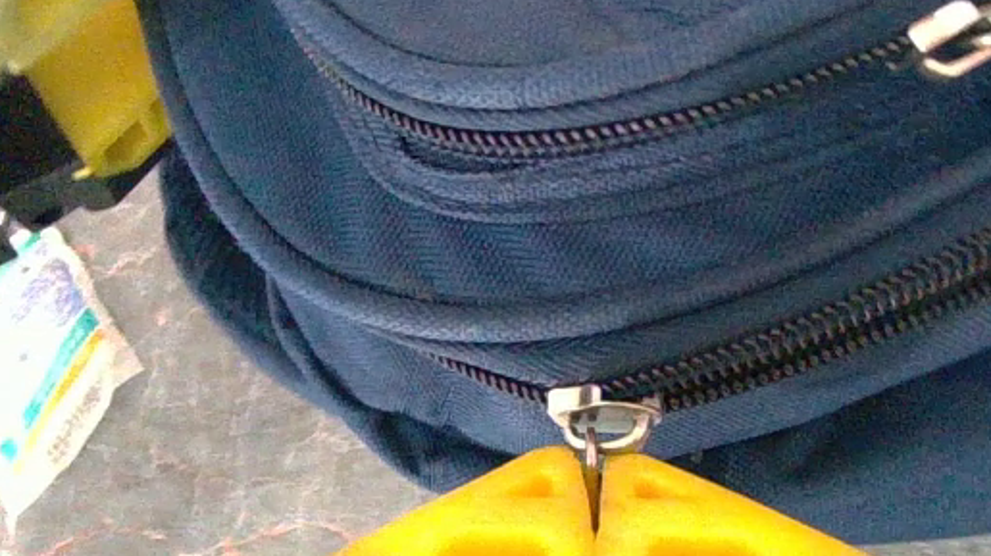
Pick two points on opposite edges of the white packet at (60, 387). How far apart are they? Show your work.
Real size ≈ 11.7 cm
Opposite edges: (60, 233), (60, 472)
Size in the image = 472 − 233 = 239 px
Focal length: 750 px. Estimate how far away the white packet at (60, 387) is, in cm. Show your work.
Depth = focal length × real size / size in the image = 750 × 11.7 / 239 = 36.7 cm
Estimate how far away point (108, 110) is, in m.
0.150
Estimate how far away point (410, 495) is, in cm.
24.3
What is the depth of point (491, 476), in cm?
8.1
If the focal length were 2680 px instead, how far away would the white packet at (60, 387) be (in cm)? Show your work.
Depth = focal length × real size / size in the image = 2680 × 11.7 / 239 = 131.2 cm
